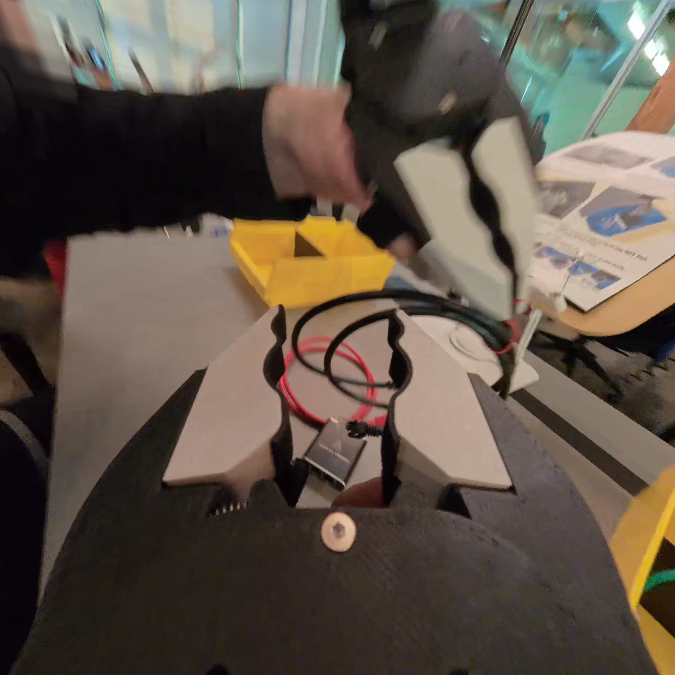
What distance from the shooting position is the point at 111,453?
27.5cm

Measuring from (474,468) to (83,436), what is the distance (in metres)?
0.365

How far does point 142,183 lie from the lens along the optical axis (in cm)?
21.0

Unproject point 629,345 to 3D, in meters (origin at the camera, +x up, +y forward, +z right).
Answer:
(-0.043, 1.468, 1.512)

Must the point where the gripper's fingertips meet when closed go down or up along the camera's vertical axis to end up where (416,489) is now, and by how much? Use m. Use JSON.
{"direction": "down", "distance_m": 0.047}

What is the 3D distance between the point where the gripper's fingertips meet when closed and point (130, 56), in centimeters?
532.6

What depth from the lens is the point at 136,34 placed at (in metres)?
3.362

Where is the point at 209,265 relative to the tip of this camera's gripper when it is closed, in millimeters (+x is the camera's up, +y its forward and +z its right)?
(137, 447, -271)

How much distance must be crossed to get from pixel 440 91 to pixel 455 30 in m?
0.032

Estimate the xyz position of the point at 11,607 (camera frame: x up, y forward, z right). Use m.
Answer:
(-0.179, 0.187, -0.216)

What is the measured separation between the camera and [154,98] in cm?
19.5

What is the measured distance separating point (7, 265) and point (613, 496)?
683 mm

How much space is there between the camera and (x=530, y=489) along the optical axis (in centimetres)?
6.0

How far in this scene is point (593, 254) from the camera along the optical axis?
1.291 ft

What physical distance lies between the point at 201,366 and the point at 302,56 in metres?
5.813

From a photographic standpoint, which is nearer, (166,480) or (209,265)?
(166,480)

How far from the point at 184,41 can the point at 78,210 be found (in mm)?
5275

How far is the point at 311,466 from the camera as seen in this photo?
0.294 m

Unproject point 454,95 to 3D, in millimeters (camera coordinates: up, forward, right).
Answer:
(110, 129, 53)

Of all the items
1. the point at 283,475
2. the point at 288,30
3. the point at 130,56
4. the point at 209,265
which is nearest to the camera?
the point at 283,475

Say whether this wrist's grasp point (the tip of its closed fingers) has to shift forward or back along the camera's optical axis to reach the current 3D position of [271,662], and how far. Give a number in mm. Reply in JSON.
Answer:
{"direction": "back", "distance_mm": 116}

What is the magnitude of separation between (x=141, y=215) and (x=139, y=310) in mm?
271

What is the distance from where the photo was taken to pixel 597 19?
2988 mm

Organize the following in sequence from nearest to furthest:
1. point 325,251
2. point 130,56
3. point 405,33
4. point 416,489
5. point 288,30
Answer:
point 416,489 < point 405,33 < point 325,251 < point 130,56 < point 288,30

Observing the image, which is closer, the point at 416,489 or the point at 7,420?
the point at 416,489

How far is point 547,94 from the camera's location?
3751 mm

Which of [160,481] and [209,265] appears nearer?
[160,481]
